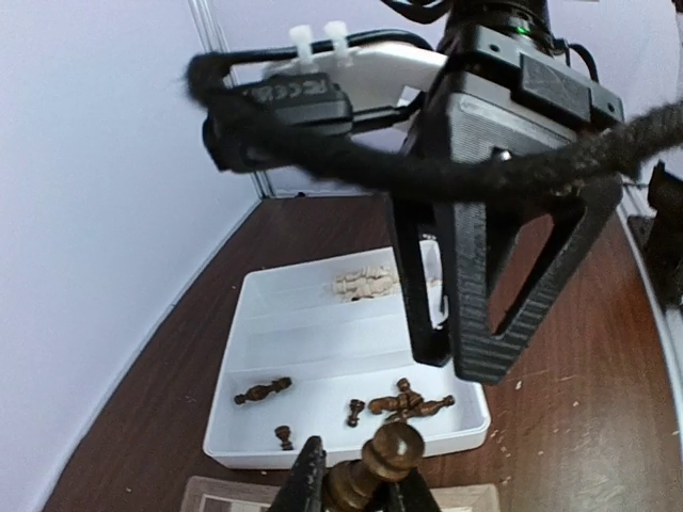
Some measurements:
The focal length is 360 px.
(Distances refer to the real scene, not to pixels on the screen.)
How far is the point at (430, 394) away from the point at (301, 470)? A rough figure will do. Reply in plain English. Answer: 294 mm
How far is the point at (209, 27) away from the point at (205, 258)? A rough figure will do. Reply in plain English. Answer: 471 mm
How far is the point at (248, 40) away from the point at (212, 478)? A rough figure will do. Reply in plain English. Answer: 721 mm
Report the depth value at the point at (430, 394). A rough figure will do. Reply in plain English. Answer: 341 mm or so.
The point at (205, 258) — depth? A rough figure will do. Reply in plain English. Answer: Depth: 655 mm.
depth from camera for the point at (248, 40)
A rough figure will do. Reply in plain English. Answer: About 592 mm.
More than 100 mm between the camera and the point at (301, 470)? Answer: No.
